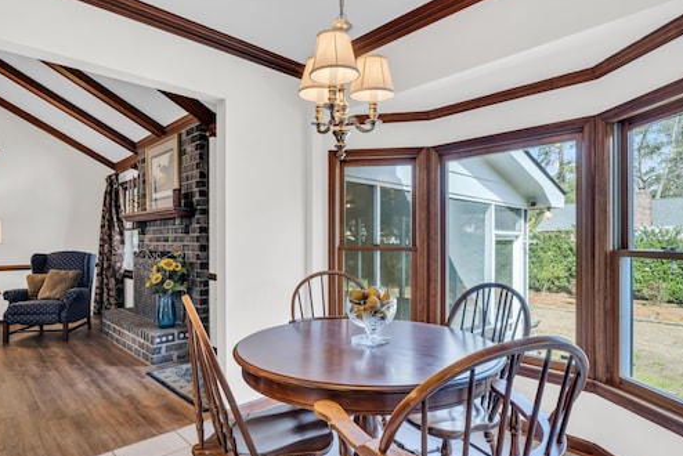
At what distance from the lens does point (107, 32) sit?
2549 mm

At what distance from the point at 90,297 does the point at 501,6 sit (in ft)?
18.7

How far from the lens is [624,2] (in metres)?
1.90

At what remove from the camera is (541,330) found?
9.66 feet

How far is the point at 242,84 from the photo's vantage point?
10.5ft

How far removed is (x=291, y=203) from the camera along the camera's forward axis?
137 inches

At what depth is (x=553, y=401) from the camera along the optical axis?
2691 millimetres

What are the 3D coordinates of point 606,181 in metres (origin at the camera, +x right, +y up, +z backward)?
(1.50, 0.26, -2.49)

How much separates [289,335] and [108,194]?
593 centimetres

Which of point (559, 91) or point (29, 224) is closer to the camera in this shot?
point (559, 91)

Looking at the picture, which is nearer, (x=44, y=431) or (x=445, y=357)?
(x=445, y=357)

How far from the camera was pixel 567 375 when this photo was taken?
110 cm

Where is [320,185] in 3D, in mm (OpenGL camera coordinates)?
(-177, 344, -3582)

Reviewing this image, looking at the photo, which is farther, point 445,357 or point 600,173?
point 600,173

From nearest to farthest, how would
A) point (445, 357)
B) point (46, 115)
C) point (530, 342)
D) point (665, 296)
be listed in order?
point (530, 342) → point (445, 357) → point (665, 296) → point (46, 115)

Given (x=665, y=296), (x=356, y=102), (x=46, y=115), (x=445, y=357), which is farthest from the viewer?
(x=46, y=115)

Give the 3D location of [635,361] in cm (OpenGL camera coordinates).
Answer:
(159, -72, -234)

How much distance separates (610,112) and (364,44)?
1628 mm

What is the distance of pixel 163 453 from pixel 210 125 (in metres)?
2.88

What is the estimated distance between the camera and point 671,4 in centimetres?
176

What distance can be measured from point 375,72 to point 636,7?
1.11 metres

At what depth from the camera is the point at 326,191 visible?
142 inches

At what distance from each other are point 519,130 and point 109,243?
20.2ft
